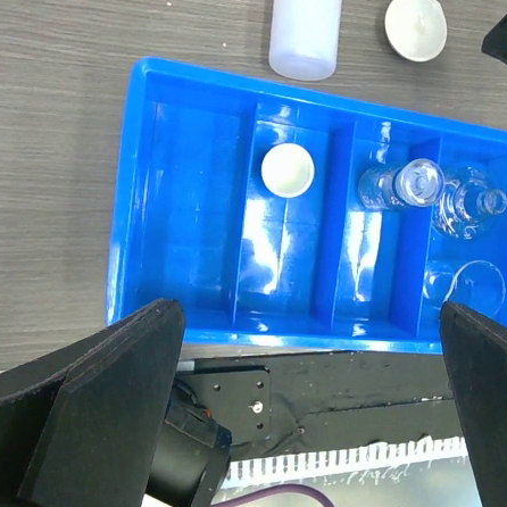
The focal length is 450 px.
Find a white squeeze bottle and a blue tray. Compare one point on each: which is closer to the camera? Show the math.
White squeeze bottle: pixel (308, 6), depth ≈ 36.5 cm
Blue tray: pixel (310, 269), depth ≈ 43.1 cm
Compare the depths: 36.5 < 43.1
Closer to the camera: white squeeze bottle
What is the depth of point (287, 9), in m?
0.366
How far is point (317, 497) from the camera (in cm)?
37.2
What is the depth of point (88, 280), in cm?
38.3
